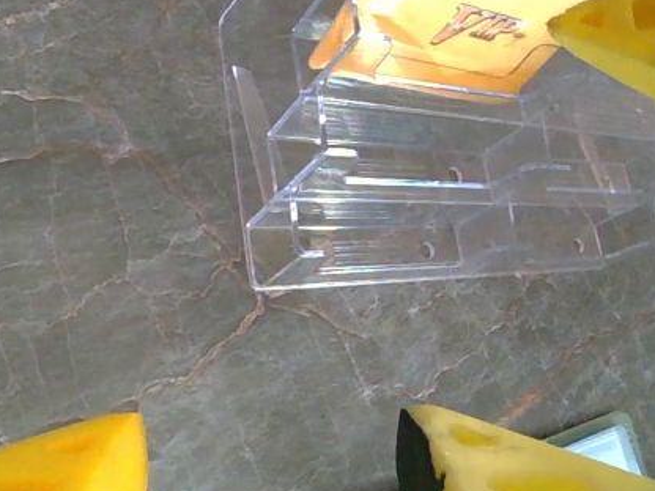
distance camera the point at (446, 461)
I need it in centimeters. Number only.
7.5
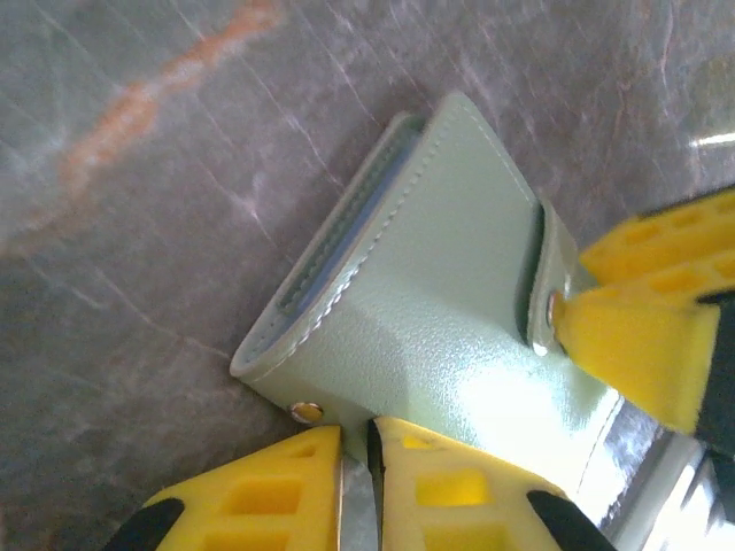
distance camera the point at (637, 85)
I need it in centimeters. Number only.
19.1
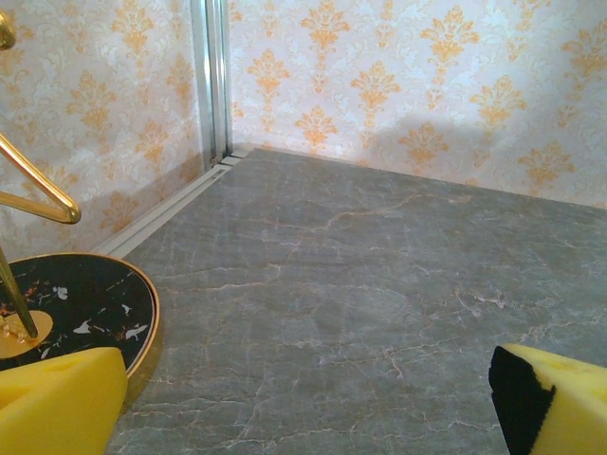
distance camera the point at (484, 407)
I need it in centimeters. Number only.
21.1
